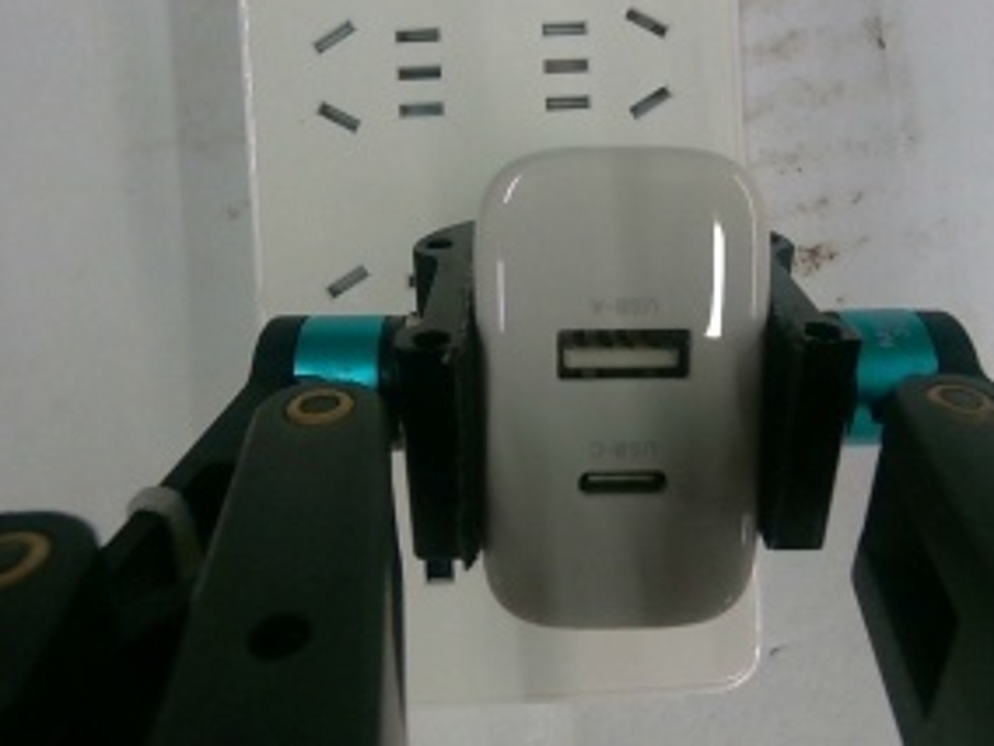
I need the width of the glossy white plug adapter. Answer: 32 mm
Can u tell how long the glossy white plug adapter is Answer: 60 mm
